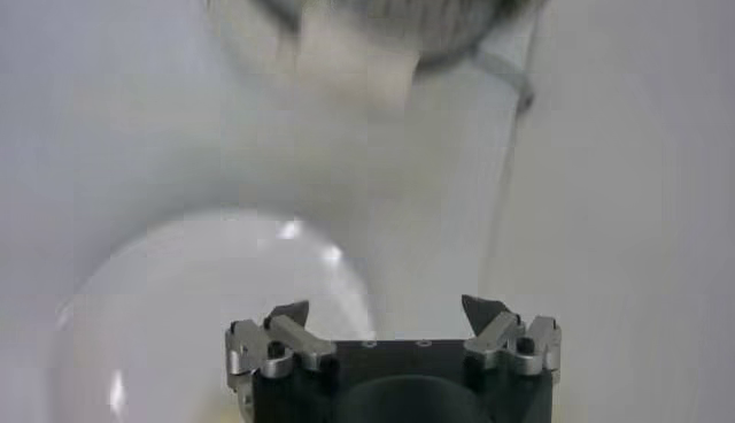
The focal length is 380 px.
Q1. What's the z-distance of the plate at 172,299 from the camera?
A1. Maybe 38.0 cm.

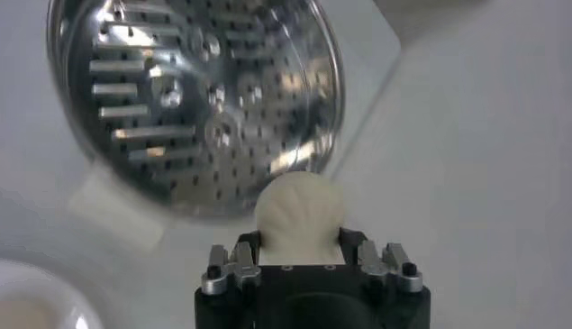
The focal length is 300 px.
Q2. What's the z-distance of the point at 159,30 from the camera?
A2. Maybe 34.4 cm.

